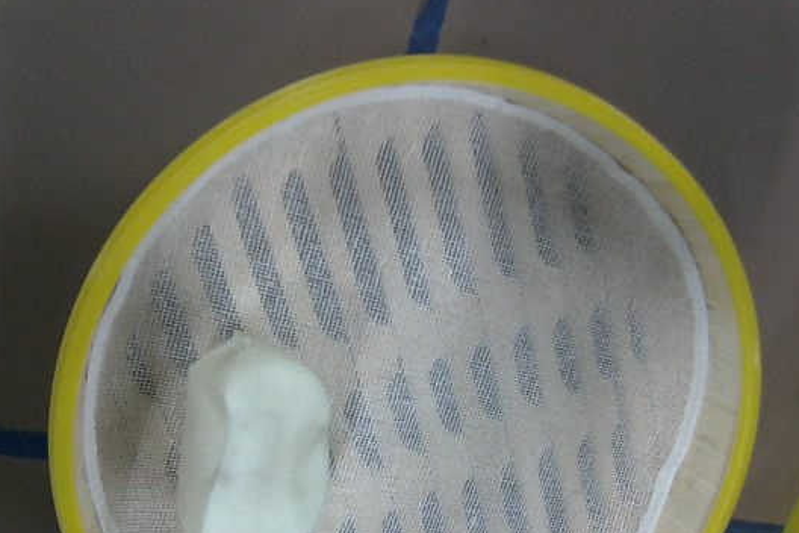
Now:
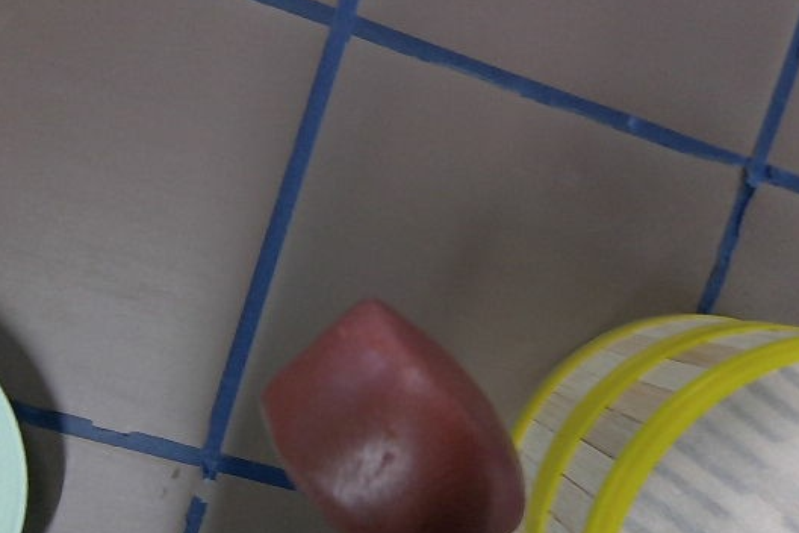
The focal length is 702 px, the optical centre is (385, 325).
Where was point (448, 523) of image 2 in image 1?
moved
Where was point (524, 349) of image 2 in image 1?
[99, 148]
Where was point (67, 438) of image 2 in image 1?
out of view
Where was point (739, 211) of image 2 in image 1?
out of view
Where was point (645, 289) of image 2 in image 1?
[308, 36]
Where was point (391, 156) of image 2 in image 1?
out of view
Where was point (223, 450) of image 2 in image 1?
out of view
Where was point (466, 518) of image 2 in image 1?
moved
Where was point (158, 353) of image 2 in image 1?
out of view
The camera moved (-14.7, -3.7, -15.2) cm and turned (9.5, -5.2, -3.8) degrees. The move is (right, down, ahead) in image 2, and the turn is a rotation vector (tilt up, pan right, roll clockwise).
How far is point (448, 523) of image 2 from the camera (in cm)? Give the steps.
In image 1: it moved, so can't triangulate
Estimated depth: about 14.3 cm
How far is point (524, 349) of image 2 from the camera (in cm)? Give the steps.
In image 1: (99, 148)
Lens distortion: small
Without the rotation = (99, 148) rotated by (-9.5, 5.2, 3.8) degrees = (186, 256)
Parallax in x = 186 - 524 = -338 px
Pixels from centre = 186 - 385 = -199 px
Depth = (focal length * move right - pixels from centre * move ahead) / parallax = (702 * (-14.7) - (-199) * (-15.2)) / (-338) = (-10319.4 - 3024.8) / (-338) = -13344.2 / (-338) = 39.5 cm
